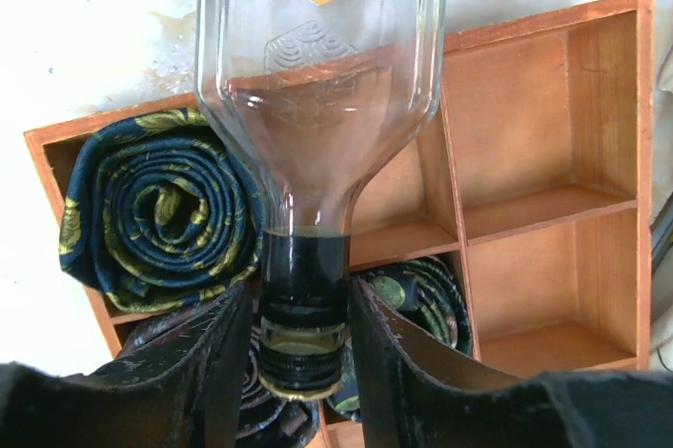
Q1. If the patterned cloth at (161, 234) slid sideways at a constant speed, which way, left or right, would get it out of the photo later?
A1. right

Q2. The wooden tray at (512, 191) lands on which side, left or right, if the image is flipped top-to-bottom?
A2. right

